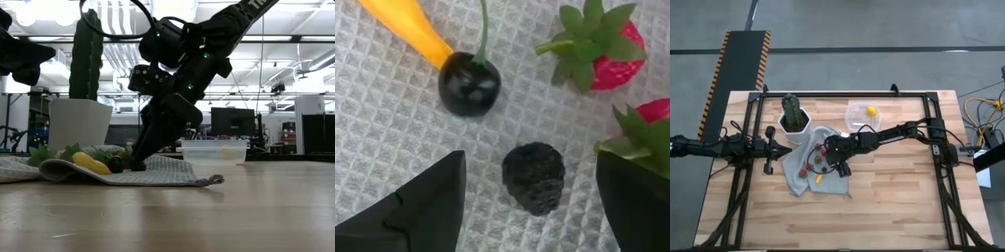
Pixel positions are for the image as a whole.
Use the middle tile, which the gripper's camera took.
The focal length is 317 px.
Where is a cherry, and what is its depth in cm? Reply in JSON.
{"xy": [469, 85], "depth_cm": 11.6}
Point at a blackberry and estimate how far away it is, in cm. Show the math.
Location: (533, 177)
Opposite edges: (533, 142), (533, 214)
Size in the image = 214 - 142 = 72 px
True size ≈ 2.6 cm
Depth = focal length × true size / size in the image = 317 × 2.6 / 72 = 11.4 cm
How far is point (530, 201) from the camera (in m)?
0.112
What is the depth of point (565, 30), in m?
0.138
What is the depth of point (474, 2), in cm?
13.5
